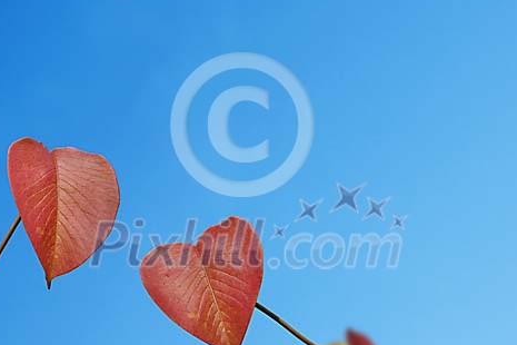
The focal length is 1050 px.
Where along the depth axis is the red heart-shaped leaf near x=62, y=201, counting from the camera?
44.5 centimeters
How much jaw opening does the red heart-shaped leaf near x=62, y=201 require?
5.3 centimeters
